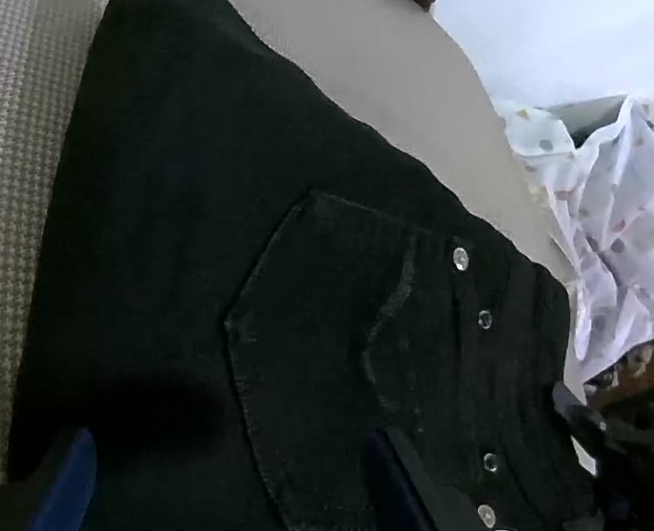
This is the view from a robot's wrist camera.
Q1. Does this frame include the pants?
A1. Yes

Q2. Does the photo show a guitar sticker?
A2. No

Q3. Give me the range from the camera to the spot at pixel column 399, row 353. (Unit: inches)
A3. 7.6 inches

